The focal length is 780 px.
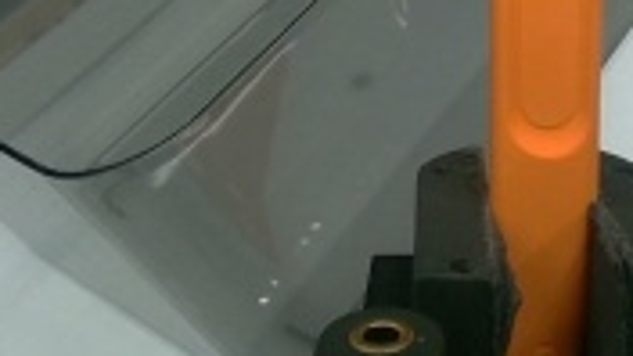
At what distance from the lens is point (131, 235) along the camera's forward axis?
6.05 inches

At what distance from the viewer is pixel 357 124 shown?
0.568 ft

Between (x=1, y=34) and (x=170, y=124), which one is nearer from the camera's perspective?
(x=1, y=34)

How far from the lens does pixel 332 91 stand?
0.164m

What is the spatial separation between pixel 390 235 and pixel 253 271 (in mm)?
41

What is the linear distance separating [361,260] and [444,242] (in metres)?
0.105

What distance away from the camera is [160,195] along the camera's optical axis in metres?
0.146

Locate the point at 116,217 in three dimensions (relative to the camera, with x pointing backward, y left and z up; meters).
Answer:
(-0.149, 0.035, -0.007)

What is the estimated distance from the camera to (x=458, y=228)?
0.088 m

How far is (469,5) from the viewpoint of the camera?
7.41 inches

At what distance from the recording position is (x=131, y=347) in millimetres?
250

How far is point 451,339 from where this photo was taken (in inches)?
3.11

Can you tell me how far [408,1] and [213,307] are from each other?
0.079m

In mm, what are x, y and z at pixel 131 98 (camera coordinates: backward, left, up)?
(-345, 76, 33)

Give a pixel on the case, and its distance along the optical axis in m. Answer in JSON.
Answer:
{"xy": [257, 145], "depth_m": 0.154}

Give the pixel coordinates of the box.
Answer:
(239, 59)

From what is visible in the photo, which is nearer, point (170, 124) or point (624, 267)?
point (624, 267)

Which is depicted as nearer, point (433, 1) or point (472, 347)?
point (472, 347)

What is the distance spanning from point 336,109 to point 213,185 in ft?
0.105
